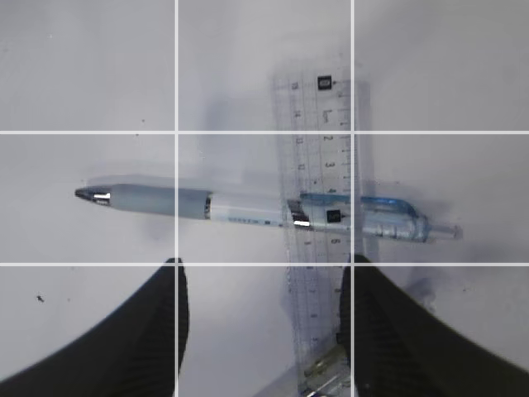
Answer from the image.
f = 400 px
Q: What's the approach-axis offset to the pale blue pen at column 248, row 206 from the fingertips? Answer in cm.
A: approximately 4.3 cm
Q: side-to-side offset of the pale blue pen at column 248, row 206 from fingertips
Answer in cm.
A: 0.5 cm left
